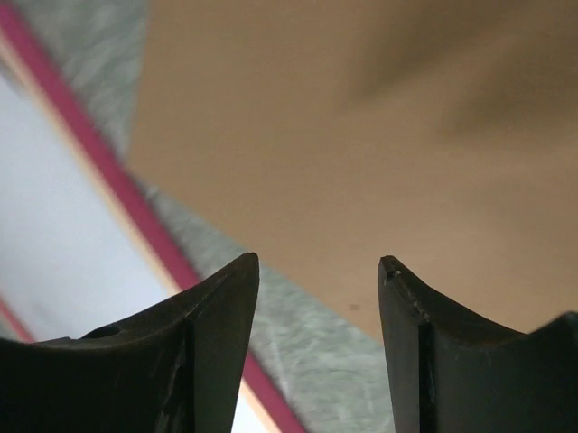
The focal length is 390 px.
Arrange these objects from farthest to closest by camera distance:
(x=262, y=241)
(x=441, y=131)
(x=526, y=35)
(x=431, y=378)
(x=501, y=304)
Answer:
(x=262, y=241)
(x=501, y=304)
(x=441, y=131)
(x=526, y=35)
(x=431, y=378)

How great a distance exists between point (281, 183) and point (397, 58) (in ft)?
0.328

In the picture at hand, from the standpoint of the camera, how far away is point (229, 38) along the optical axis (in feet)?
0.717

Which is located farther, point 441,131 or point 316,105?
point 316,105

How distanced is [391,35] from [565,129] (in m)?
0.088

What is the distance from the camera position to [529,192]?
174 millimetres

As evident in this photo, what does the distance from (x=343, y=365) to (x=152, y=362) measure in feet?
0.797

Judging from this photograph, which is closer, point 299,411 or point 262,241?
point 262,241

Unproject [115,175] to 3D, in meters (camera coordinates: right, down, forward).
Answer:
(-0.129, -0.031, 0.308)

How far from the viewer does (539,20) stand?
146 millimetres

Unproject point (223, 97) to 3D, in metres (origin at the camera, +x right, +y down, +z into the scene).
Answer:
(-0.038, -0.070, 0.237)

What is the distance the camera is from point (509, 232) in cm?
18.6

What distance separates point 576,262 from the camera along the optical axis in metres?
0.176

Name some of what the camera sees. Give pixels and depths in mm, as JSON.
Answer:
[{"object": "hardboard sheet", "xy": [440, 135], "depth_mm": 184}]

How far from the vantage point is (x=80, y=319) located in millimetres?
452

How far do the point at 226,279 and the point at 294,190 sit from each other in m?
0.130

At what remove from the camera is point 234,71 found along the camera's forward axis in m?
0.226

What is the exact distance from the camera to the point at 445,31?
0.540 ft
